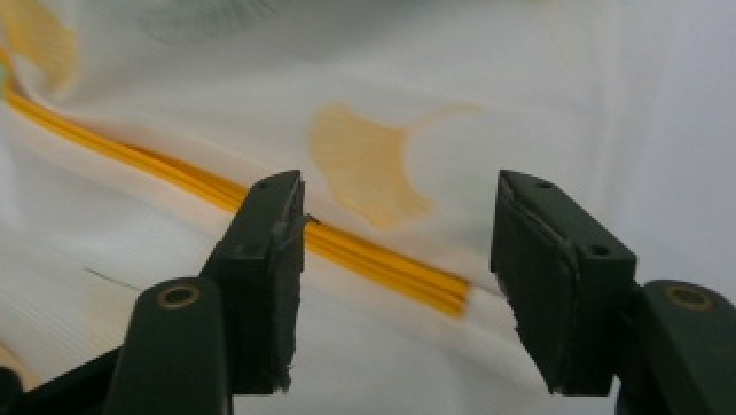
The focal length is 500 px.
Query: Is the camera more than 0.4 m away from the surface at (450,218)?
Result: no
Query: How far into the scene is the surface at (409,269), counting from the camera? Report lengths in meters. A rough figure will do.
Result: 0.17
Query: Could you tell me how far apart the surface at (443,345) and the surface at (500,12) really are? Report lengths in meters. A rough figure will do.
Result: 0.13
